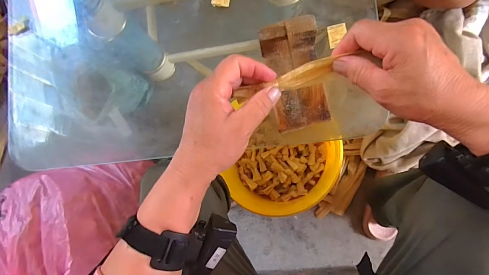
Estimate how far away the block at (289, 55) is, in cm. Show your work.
Edges: (283, 20), (305, 126)
Physical span ≈ 11.8 cm
Apparent span = sqrt((305 - 283)^2 + (126 - 20)^2) = 108 px
Focal length ≈ 290 px
Depth = focal length * physical span / apparent span = 290 * 11.8 / 108 = 31.7 cm
